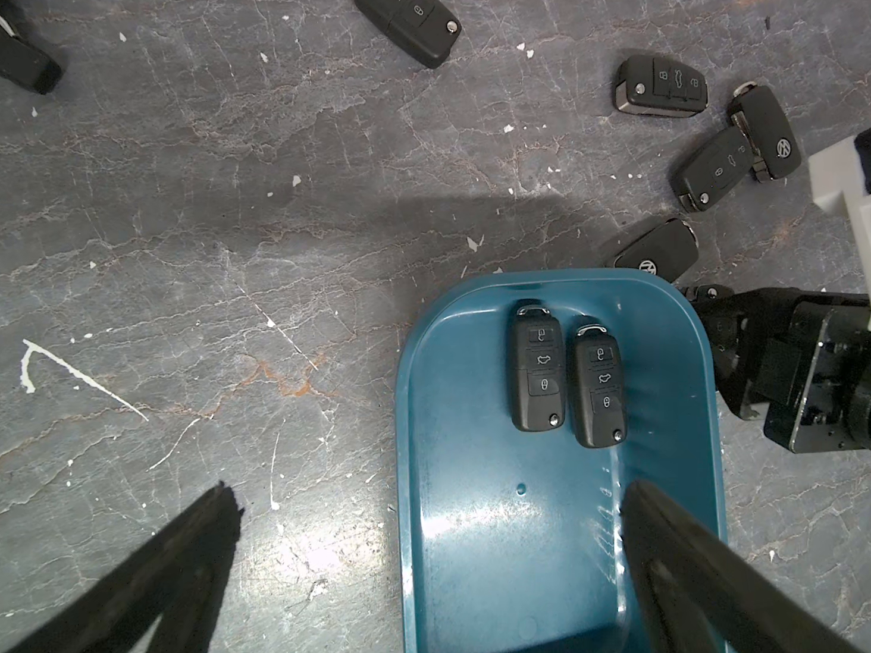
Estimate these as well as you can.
range to the black car key @ x=397, y=2 from gripper tips = 25 cm
